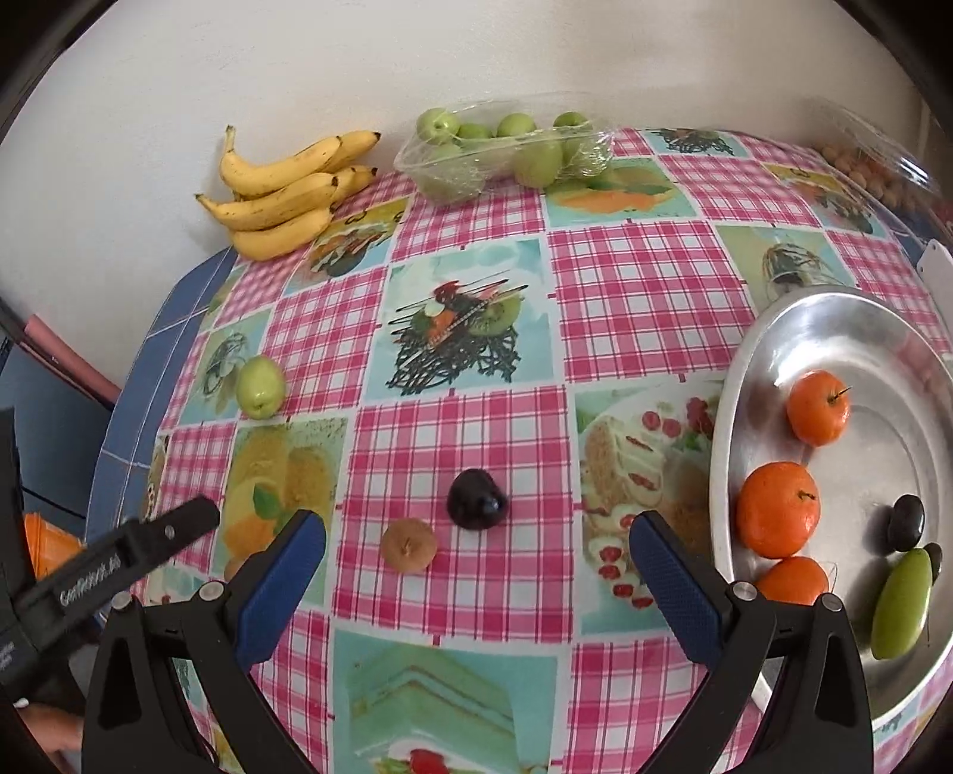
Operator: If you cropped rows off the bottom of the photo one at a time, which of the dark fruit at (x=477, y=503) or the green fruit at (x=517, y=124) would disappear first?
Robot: The dark fruit
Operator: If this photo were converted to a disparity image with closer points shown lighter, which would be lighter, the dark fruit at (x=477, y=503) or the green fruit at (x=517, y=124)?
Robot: The dark fruit
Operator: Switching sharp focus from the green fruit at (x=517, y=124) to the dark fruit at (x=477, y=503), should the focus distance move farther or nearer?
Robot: Nearer
